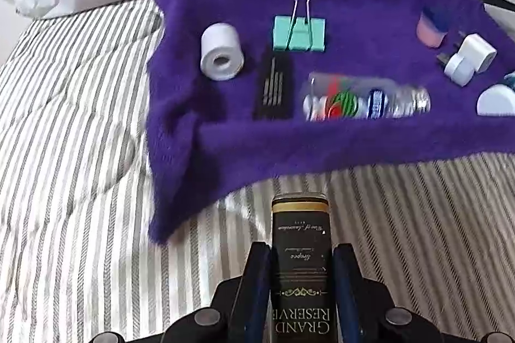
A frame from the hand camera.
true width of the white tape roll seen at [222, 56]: 2.9cm
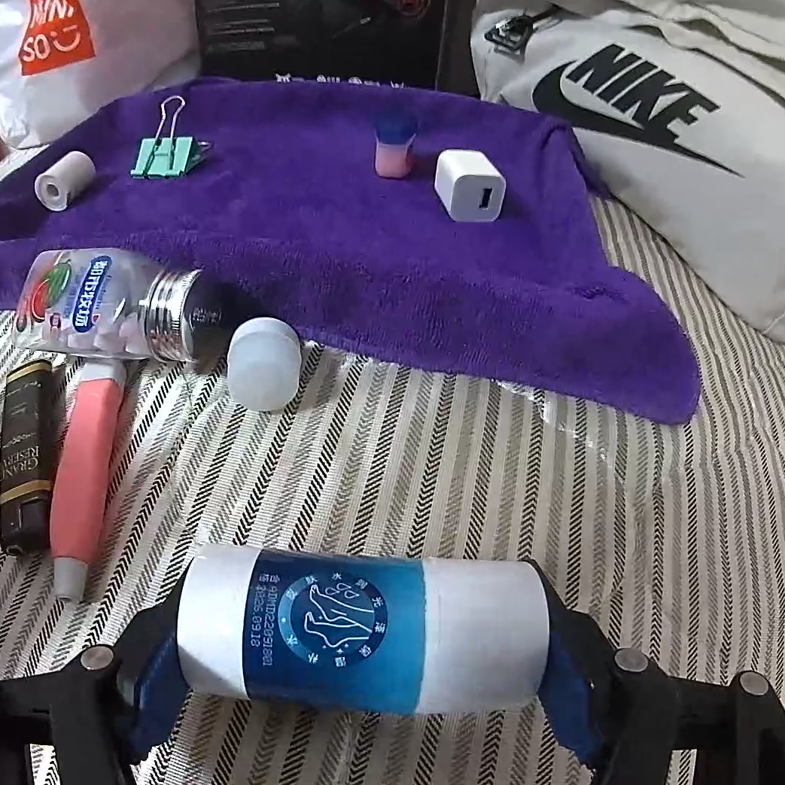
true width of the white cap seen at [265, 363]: 2.2cm
